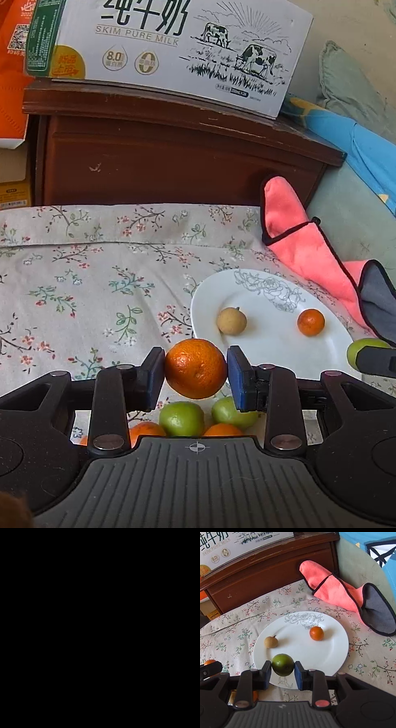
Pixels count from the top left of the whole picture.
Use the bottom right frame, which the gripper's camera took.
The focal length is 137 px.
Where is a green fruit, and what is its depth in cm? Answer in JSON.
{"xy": [283, 664], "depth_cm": 13.3}
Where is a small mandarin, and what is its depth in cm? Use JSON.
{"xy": [316, 633], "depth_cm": 26.8}
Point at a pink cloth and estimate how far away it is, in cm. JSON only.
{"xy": [329, 591], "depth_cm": 37.0}
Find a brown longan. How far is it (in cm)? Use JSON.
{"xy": [271, 642], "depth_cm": 29.5}
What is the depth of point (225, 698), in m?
0.071
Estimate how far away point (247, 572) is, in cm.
38.1
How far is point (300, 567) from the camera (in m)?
0.377
